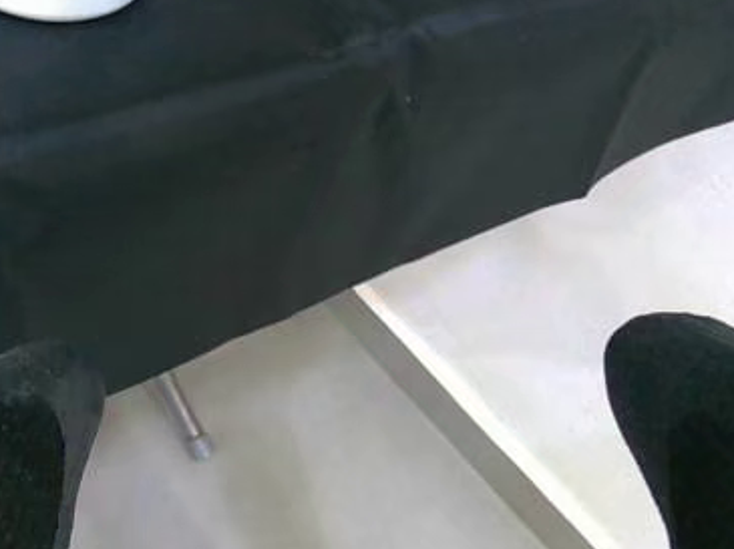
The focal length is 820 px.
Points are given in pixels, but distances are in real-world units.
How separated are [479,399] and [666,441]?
90.6 centimetres

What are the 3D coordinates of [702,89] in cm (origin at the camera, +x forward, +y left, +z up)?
(43.0, -17.0, 9.4)

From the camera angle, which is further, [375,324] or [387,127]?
[375,324]

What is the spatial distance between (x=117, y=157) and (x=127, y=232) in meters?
0.03

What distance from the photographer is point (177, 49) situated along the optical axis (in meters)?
0.24

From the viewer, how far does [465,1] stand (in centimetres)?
29.7

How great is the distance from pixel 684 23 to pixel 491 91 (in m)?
0.12

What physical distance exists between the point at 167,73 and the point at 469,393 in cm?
80.3

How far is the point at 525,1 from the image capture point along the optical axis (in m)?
0.31

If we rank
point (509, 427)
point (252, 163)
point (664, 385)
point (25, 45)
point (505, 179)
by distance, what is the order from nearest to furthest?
1. point (664, 385)
2. point (25, 45)
3. point (252, 163)
4. point (505, 179)
5. point (509, 427)

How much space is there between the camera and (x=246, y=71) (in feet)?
0.79

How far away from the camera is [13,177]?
0.676 feet

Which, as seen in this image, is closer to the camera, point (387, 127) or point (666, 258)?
point (387, 127)

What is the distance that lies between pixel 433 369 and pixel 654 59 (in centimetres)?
66.4

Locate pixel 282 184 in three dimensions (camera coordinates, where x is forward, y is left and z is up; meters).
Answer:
(0.274, 0.029, 0.030)

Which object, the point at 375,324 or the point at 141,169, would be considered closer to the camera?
the point at 141,169

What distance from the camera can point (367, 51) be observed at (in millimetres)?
267

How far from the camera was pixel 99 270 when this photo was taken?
0.808 feet

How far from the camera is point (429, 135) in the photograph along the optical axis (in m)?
0.31

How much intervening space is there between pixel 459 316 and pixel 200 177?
0.73 meters

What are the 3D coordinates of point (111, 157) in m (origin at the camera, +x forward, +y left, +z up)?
(0.222, 0.071, 0.032)

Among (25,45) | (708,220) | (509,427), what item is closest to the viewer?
(25,45)

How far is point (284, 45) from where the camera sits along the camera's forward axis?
0.25 m
